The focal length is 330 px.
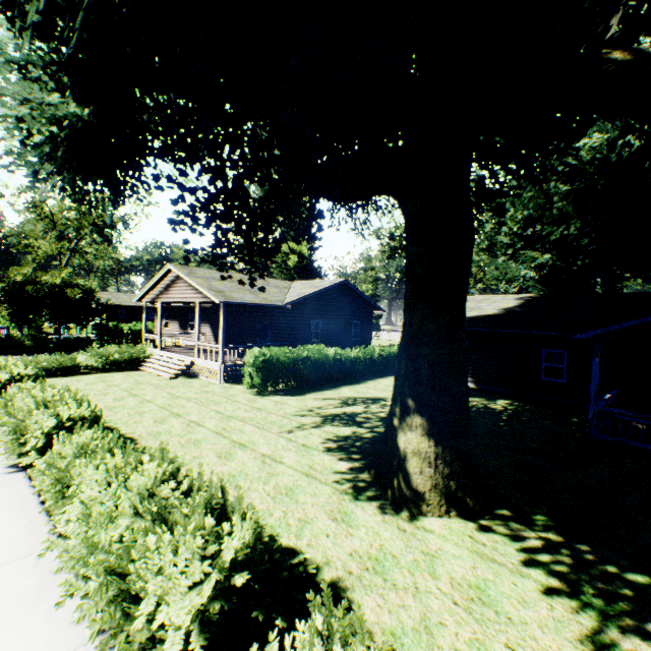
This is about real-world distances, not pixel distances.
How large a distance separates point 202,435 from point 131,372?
12.5m

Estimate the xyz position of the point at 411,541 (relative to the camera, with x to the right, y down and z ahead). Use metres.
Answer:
(1.53, 3.86, 5.81)

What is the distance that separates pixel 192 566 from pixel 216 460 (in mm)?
5355

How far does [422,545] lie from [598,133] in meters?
28.3

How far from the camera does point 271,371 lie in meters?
16.1

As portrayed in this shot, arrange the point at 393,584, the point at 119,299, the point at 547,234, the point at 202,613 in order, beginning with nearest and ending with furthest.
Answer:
the point at 202,613, the point at 393,584, the point at 547,234, the point at 119,299

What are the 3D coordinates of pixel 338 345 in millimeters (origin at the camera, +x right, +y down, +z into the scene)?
(992, 1547, 25391)

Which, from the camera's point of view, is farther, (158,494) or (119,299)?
(119,299)

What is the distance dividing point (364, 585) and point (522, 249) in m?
31.7

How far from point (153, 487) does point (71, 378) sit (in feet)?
54.3

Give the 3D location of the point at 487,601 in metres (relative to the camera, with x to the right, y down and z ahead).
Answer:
(2.31, 3.92, 4.62)

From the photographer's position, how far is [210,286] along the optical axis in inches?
727

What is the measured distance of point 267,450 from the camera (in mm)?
9445

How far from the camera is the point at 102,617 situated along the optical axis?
363 centimetres

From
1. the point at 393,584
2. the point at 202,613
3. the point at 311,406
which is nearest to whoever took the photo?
the point at 202,613

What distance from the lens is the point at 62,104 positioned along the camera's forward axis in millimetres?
5645

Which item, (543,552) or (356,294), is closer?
(543,552)

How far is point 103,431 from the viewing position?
8383mm

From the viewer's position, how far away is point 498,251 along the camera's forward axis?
32938mm

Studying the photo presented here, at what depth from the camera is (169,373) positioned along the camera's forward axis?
768 inches

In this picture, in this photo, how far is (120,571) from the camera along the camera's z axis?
4.01 meters

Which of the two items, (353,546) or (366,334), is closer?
(353,546)

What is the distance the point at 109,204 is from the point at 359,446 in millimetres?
49409
